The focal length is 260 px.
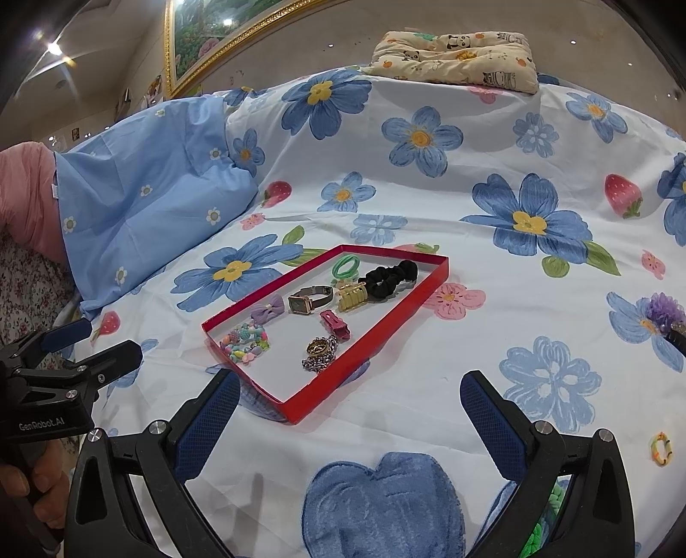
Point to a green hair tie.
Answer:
(345, 265)

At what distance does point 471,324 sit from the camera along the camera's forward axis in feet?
0.857

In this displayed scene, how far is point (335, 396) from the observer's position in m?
0.211

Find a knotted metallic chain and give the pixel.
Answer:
[320, 353]

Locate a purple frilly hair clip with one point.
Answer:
(666, 311)

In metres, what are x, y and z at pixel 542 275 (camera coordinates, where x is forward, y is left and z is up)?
(0.300, -0.274, 0.027)

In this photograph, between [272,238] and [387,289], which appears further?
[272,238]

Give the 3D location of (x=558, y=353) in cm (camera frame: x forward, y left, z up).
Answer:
(19.6, -20.9, -5.8)

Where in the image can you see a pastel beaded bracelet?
(245, 344)

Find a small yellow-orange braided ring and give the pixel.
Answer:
(660, 449)

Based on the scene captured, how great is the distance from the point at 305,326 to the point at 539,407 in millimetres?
268

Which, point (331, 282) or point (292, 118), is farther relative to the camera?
point (292, 118)

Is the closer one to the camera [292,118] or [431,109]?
[431,109]

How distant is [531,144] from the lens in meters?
0.406

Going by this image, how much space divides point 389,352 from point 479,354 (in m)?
0.089

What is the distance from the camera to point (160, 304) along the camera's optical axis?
1.332 ft

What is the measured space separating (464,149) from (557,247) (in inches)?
11.49

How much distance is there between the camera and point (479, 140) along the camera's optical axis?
17.99 inches

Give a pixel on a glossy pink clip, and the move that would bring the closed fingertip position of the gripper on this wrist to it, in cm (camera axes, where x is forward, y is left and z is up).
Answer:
(335, 325), offset (15.5, 1.5, 0.3)

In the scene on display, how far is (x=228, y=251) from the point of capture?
1.897 ft

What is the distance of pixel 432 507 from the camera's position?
10.8 centimetres

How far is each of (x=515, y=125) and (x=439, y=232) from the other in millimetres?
335

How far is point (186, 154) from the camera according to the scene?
710 millimetres
